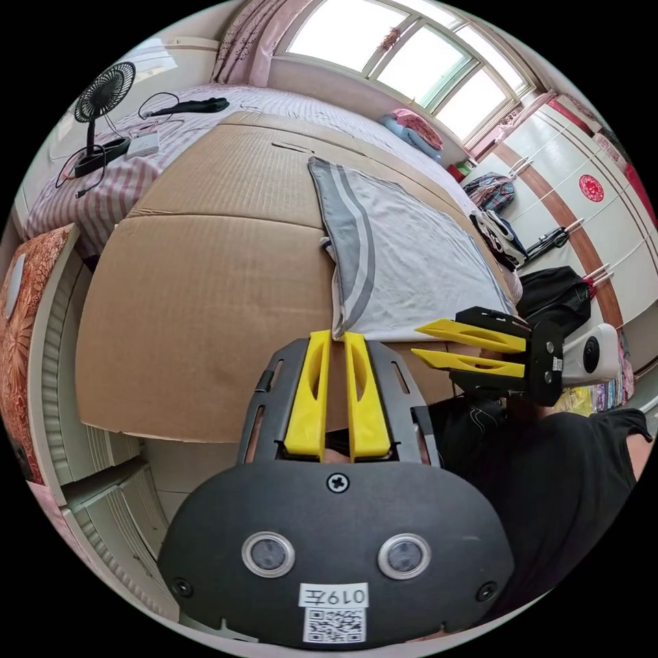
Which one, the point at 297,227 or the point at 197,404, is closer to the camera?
the point at 197,404

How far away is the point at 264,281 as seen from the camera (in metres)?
0.222

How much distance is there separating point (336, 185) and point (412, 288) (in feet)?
0.948

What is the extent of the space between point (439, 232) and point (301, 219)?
1.452 ft

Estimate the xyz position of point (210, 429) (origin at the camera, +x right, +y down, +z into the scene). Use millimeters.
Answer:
(-120, 93, 153)

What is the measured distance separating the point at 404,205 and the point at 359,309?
0.417 meters

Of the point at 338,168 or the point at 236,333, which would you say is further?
the point at 338,168

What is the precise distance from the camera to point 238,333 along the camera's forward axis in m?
0.194

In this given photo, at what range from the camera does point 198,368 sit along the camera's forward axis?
16.6cm

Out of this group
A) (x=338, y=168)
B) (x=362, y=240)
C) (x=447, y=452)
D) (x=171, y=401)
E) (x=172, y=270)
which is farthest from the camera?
(x=338, y=168)

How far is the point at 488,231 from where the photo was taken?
873 mm

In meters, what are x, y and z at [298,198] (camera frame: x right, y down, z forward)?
(-0.063, -0.252, 0.303)

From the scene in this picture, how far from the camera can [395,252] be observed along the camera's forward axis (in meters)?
0.339

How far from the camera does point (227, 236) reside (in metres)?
0.220

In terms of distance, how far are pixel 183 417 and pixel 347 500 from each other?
18.5 cm

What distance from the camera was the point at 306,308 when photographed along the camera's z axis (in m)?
0.236

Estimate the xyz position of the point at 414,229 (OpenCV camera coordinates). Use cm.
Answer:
(20.4, -26.0, 41.5)

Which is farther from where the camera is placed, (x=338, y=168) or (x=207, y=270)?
(x=338, y=168)

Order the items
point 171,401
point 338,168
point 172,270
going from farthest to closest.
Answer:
point 338,168
point 172,270
point 171,401

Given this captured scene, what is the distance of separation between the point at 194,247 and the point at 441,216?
0.756 metres

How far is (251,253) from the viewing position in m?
0.226

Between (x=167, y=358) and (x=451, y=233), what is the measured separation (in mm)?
794

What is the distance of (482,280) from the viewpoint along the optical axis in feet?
1.693
